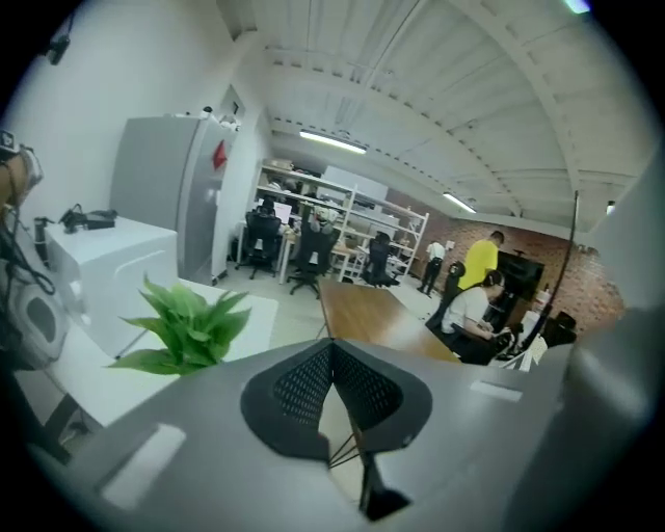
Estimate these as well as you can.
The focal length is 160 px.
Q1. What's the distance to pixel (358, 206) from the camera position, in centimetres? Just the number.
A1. 364

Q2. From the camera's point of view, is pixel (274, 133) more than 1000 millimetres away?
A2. Yes

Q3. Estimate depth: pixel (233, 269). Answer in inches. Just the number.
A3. 92

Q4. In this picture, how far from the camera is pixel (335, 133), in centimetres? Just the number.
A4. 264

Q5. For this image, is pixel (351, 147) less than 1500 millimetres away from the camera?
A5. No

